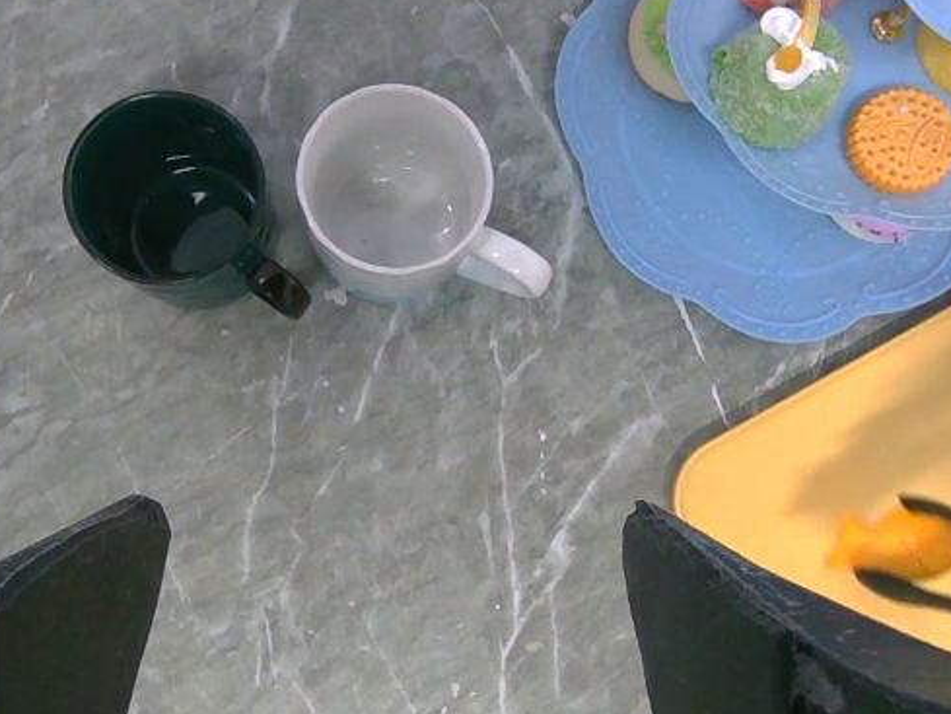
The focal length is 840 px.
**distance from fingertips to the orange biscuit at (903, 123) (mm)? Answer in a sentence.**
The distance from the fingertips to the orange biscuit at (903, 123) is 336 millimetres.

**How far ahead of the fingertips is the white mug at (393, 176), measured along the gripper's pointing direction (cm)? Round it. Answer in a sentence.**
Ignoring sideways offset, the white mug at (393, 176) is ahead of the fingertips along the gripper's pointing direction by 30 centimetres.

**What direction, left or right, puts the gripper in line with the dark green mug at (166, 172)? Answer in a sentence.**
Relative to my fingers, the dark green mug at (166, 172) is on my left.

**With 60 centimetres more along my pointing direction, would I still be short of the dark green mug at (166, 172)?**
No

